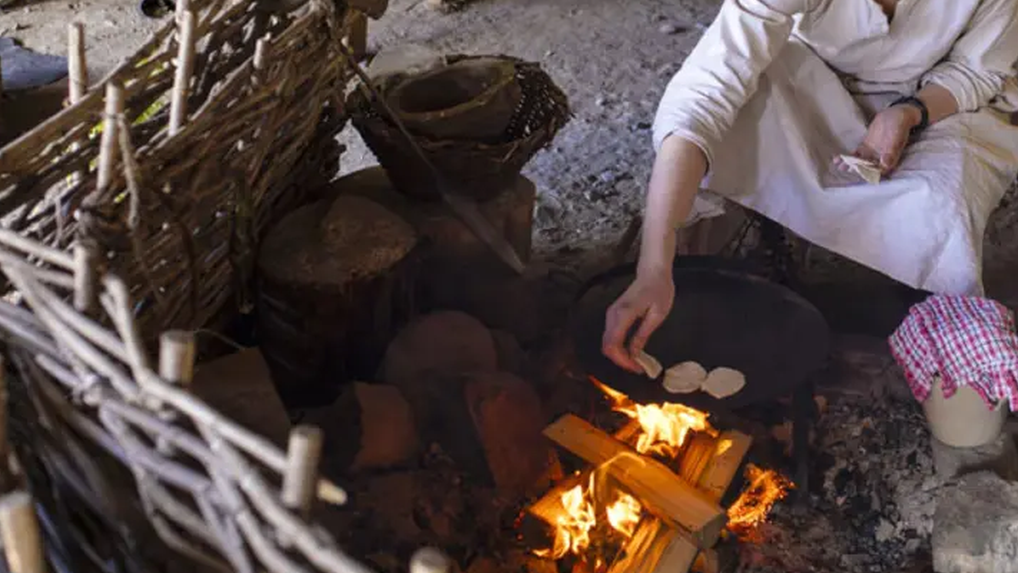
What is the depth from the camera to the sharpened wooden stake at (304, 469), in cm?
161.1
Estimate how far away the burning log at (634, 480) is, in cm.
273.0
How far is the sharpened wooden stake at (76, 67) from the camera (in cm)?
253.3
